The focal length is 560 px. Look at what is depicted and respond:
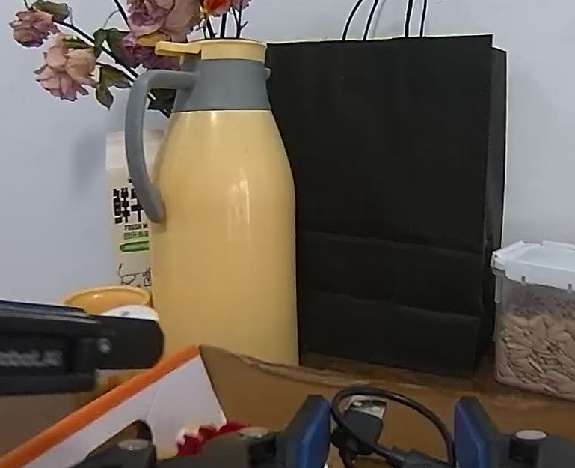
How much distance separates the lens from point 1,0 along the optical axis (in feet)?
3.307

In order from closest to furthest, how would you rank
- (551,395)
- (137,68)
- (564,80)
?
(551,395)
(564,80)
(137,68)

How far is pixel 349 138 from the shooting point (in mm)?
560

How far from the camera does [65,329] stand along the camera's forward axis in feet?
0.414

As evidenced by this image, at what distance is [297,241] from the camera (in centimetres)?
60.2

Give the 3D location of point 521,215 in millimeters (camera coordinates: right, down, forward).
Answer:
(259, -23, 583)

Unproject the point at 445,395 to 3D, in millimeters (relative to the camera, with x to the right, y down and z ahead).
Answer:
(103, 107, 349)

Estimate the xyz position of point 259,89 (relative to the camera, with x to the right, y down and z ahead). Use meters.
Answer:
(-0.028, -0.130, 0.493)

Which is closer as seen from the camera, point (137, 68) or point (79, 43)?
point (79, 43)

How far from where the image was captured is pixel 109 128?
87.4cm

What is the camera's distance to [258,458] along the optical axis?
0.098 m

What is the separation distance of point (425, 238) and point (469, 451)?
43.5 centimetres

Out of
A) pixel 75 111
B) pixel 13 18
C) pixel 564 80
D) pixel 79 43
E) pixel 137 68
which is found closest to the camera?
pixel 564 80

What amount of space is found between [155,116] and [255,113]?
0.387 metres

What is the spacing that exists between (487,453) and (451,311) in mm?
442

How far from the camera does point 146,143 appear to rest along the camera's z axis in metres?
0.640

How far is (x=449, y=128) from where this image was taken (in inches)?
19.53

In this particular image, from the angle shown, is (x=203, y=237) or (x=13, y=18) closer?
(x=203, y=237)

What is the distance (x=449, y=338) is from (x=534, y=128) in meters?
0.250

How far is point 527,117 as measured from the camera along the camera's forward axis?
0.564 metres

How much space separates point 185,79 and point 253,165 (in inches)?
3.86

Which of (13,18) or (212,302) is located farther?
(13,18)

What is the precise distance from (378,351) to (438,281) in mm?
101
